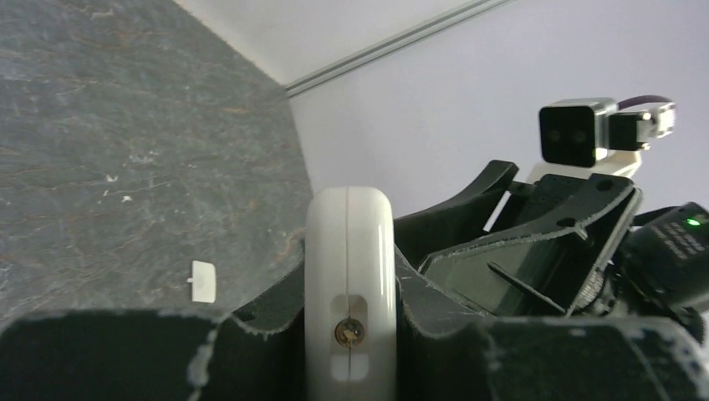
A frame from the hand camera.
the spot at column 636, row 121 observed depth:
21.5 centimeters
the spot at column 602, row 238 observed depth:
18.5 centimeters
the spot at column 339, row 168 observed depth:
89.5 centimeters
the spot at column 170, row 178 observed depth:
44.1 centimeters
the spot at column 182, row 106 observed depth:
50.8 centimeters
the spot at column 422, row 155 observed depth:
83.8 centimeters
